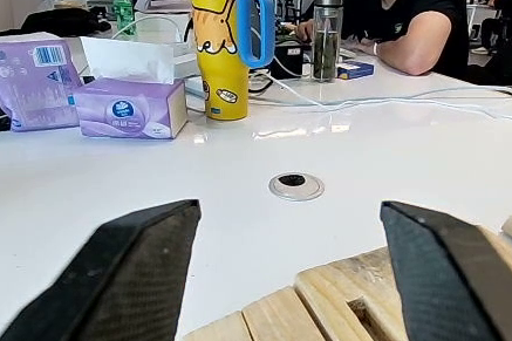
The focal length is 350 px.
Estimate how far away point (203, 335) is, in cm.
18.9
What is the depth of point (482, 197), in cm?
36.8
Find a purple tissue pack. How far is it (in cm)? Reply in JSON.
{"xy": [33, 77], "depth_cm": 44.7}
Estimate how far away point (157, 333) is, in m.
0.07
